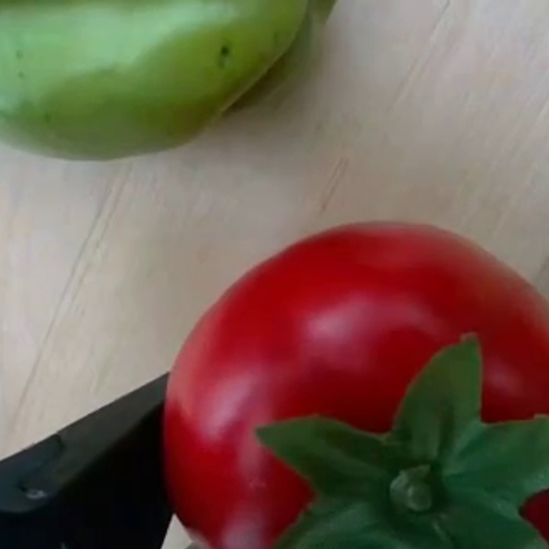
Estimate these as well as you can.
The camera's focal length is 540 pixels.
Looking at this photo directly, which side of the picture is the green pepper at 95,80 on, right or left?
Answer: left
Looking from the bottom of the picture upward, is the green pepper at 95,80 seen later than the red tomato at 311,344?
Answer: yes
If the camera were level and pointing due north, would the green pepper at 95,80 be toward the east or west?
Answer: west
If you read the image row by row starting at the bottom edge, which of the green pepper at 95,80 or the red tomato at 311,344 comes up first?
Answer: the red tomato
